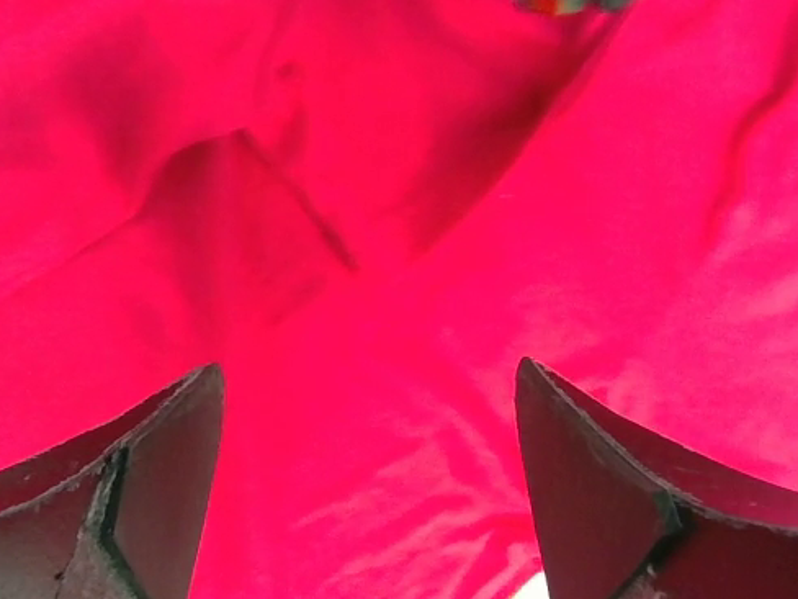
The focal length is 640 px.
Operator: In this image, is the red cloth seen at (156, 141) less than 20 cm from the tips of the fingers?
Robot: Yes.
